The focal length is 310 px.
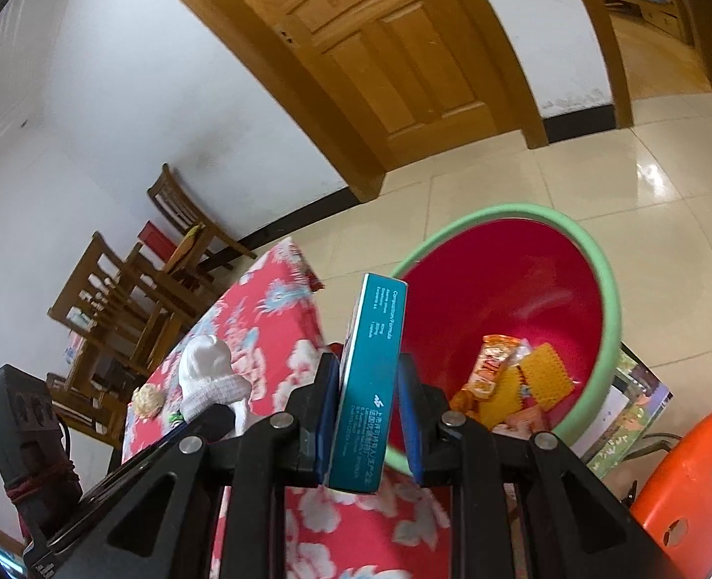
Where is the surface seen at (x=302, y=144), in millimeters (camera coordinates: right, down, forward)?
(-266, -708, 1363)

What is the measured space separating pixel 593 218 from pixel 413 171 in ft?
3.14

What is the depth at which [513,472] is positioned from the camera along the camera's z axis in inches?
2.44

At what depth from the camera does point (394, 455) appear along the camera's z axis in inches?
7.82

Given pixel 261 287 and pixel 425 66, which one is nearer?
pixel 261 287

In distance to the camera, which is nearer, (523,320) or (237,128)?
(523,320)

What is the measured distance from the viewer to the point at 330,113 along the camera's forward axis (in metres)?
1.31

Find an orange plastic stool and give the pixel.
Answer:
[702, 472]

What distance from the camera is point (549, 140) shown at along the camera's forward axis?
0.97 meters

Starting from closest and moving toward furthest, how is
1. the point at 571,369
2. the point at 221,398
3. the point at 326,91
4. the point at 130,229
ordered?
the point at 221,398
the point at 571,369
the point at 326,91
the point at 130,229

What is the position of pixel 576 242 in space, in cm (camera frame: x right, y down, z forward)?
(16.6, -3.5, 18.4)

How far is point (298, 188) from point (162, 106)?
0.99m

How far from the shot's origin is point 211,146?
4.747 feet

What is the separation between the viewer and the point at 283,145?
1.38m

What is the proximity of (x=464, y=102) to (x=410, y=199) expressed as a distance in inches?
21.50

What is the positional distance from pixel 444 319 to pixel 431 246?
0.333 feet

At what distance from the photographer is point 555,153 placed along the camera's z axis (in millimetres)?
948

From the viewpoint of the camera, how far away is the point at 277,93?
1122 millimetres
